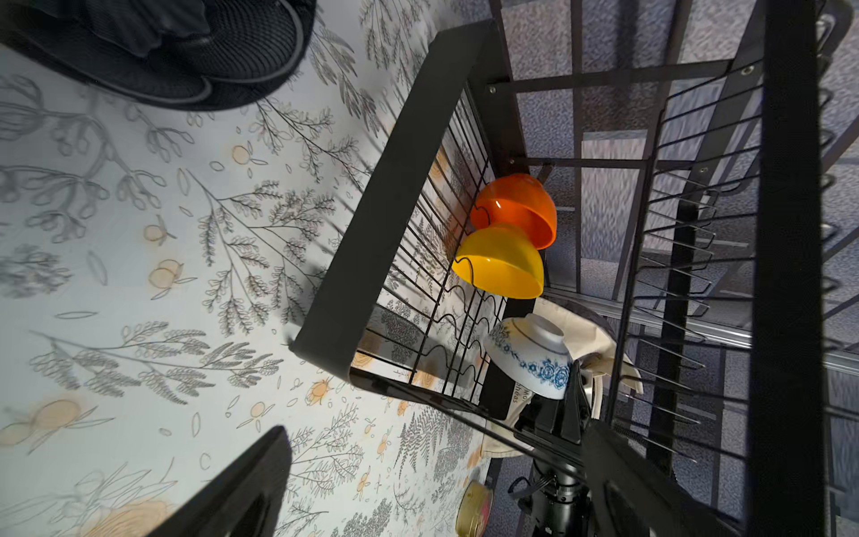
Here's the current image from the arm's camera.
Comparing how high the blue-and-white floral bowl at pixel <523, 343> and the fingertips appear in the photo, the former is higher.
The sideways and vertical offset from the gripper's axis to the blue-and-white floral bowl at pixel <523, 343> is 9.9 centimetres to the right and 13.5 centimetres down.
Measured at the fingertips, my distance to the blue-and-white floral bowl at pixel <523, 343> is 26.1 centimetres.
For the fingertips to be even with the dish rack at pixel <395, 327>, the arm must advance 19.0 centimetres.
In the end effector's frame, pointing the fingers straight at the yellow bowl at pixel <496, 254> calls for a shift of 6.5 centimetres to the right and 4.3 centimetres down.
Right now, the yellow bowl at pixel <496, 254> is 23.6 centimetres from the gripper tips.
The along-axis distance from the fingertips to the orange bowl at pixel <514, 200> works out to 26.6 centimetres.
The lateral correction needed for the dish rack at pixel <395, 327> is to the left.
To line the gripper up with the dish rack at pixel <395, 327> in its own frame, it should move 4.0 centimetres to the left and 10.5 centimetres down.
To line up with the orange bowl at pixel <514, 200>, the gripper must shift right.
